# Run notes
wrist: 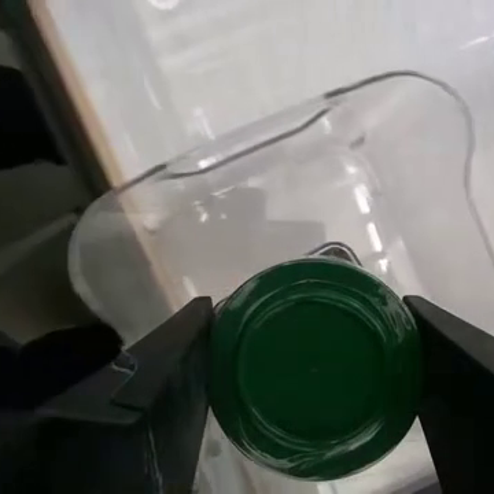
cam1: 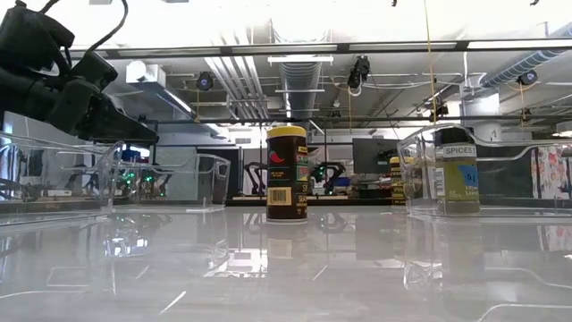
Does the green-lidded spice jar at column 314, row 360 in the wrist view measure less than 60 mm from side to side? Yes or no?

yes

